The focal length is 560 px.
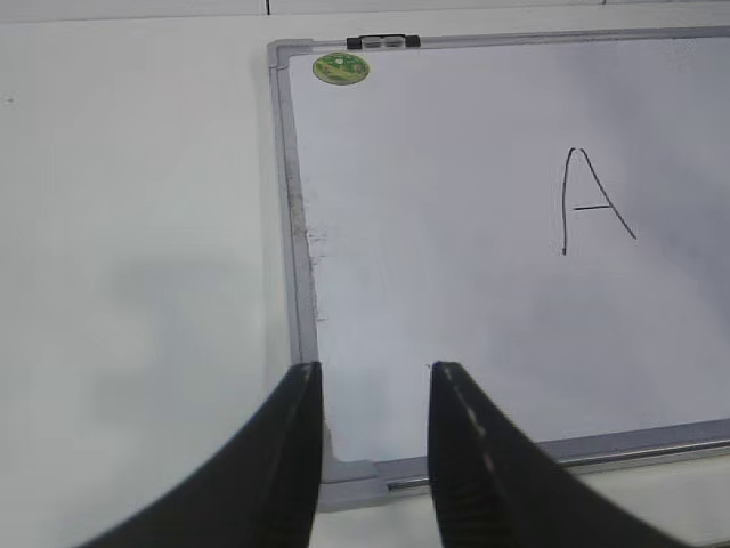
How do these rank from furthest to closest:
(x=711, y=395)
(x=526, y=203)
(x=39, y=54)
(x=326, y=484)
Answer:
(x=39, y=54)
(x=526, y=203)
(x=711, y=395)
(x=326, y=484)

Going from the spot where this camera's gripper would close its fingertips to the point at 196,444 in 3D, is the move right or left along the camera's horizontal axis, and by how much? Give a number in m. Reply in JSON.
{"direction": "left", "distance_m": 0.096}

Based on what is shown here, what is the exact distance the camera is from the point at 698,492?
310 mm

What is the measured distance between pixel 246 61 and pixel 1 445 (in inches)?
15.45

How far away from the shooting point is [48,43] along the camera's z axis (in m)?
0.56

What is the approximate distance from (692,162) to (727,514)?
0.955ft

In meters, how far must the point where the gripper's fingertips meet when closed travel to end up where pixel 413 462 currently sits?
0.21

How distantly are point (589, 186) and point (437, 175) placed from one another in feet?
0.40

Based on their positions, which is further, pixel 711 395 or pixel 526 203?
pixel 526 203

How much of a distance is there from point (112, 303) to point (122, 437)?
9.5cm

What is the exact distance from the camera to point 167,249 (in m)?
0.40

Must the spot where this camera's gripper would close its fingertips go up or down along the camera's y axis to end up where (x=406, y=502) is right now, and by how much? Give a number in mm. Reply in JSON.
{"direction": "down", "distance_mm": 99}

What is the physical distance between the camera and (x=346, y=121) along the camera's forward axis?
49.6cm

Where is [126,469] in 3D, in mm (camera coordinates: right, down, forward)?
(-128, 115, 304)

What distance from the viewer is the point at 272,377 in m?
0.34

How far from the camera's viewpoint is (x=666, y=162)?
0.48 metres

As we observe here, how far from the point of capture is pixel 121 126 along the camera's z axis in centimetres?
48.5

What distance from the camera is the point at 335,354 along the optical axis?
0.35 metres

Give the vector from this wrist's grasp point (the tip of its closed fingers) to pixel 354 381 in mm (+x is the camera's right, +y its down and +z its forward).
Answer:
(-9, 45, 218)

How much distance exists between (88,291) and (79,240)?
1.92 inches

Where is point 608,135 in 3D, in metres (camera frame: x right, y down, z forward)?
(0.214, -0.105, 0.497)

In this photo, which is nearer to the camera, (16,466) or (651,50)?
(16,466)

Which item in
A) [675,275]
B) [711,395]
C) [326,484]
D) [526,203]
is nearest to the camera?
[326,484]

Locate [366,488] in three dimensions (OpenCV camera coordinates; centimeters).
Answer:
(0.1, 12.3, 29.9)

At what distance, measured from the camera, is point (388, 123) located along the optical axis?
19.51 inches

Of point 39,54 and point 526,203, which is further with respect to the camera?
point 39,54
